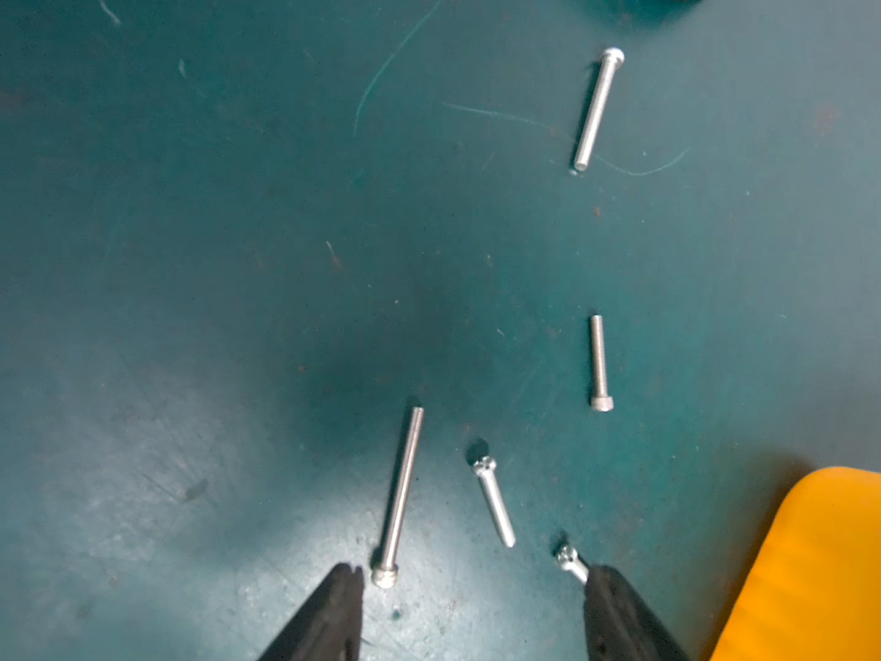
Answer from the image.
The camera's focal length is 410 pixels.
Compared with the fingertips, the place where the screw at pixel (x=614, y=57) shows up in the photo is higher.
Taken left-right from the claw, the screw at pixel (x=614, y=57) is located 52 mm to the right.
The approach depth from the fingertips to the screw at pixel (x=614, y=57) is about 124 mm.
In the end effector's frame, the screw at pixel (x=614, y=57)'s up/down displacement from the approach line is 113 mm up.
